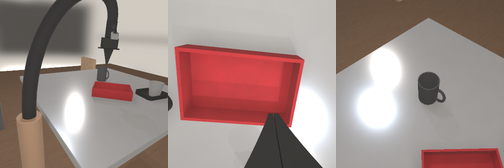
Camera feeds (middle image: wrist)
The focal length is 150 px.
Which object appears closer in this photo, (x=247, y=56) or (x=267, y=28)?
(x=247, y=56)

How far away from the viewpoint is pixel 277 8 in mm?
279

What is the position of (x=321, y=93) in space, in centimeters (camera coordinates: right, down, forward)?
(15.5, 2.1, 33.3)

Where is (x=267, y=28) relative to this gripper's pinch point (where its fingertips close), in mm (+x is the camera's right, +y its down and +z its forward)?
(9, -136, 143)

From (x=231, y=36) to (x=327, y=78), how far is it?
21.7 centimetres

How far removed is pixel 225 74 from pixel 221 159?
22.9 centimetres

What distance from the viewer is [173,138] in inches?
15.07

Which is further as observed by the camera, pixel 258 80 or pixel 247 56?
pixel 258 80

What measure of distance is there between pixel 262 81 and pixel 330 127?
0.21 metres

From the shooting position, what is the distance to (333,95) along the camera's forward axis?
13.16 inches

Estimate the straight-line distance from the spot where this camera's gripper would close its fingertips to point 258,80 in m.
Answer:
0.18

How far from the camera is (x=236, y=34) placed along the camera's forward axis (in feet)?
0.97

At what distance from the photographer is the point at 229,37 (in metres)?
0.30

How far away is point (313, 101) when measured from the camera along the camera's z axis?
13.40 inches

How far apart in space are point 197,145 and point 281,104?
0.23 meters

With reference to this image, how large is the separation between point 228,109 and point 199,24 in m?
0.18

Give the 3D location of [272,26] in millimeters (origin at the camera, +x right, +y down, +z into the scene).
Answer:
(39, -108, 290)

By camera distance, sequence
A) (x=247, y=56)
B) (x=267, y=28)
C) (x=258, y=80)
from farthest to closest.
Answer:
(x=258, y=80) → (x=267, y=28) → (x=247, y=56)

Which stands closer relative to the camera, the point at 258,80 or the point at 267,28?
the point at 267,28

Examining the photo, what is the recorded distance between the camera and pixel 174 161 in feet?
1.34

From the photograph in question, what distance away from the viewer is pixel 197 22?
0.29 m

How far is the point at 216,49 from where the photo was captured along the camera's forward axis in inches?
10.88

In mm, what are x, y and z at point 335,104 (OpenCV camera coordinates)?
(192, 48, 342)

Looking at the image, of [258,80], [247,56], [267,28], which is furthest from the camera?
[258,80]

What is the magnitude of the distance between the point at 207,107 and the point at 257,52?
16.6 centimetres
